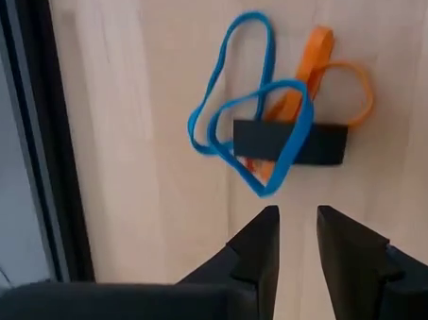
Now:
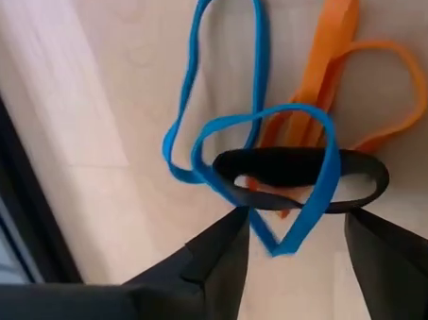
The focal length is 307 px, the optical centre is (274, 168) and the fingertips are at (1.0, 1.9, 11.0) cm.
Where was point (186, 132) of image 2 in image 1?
[206, 114]
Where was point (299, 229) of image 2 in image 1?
[277, 176]
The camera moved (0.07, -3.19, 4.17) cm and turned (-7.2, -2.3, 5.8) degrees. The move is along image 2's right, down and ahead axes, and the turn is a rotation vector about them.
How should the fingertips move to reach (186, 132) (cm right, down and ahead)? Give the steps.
Match in image 1: (206, 114)
Lens distortion: small
With the camera's turn undone = (206, 114) rotated by (7.2, 2.3, -5.8) degrees = (210, 81)
Shift in y = 81 - 132 = -51 px
Pixels from centre = 81 - 168 = -87 px
Depth = (focal length * move down - pixels from centre * move ahead) / shift = (307 * (-3.19) - (-87) * 4.17) / (-51) = (-979.33 - (-362.79)) / (-51) = -616.54 / (-51) = 12.1 cm
Right of the camera = (x - centre x) * depth / focal length = (186 - 274) * 12.1 / 307 = -3.5 cm
Down from the camera = (y - centre y) * depth / focal length = (132 - 168) * 12.1 / 307 = -1.4 cm
Offset = (right, down, depth) - fingertips = (-3.5, -1.4, 12.1) - (1.0, 1.9, 11.0) = (-4.5, -3.3, 1.1) cm
Would closing now pinch that exact spot? no
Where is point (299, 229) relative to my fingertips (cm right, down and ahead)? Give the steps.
Match in image 1: (277, 176)
Lens distortion: small
With the camera's turn undone = (277, 176) rotated by (7.2, 2.3, -5.8) degrees = (288, 136)
Shift in y = 136 - 229 = -93 px
Pixels from centre = 136 - 168 = -32 px
Depth = (focal length * move down - pixels from centre * move ahead) / shift = (307 * (-3.19) - (-32) * 4.17) / (-93) = (-979.33 - (-133.44)) / (-93) = -845.89 / (-93) = 9.1 cm
Right of the camera = (x - centre x) * depth / focal length = (299 - 274) * 9.1 / 307 = 0.7 cm
Down from the camera = (y - centre y) * depth / focal length = (229 - 168) * 9.1 / 307 = 1.8 cm
Offset = (right, down, depth) - fingertips = (0.7, 1.8, 9.1) - (1.0, 1.9, 11.0) = (-0.3, -0.1, -1.9) cm
Would closing now pinch that exact spot? yes
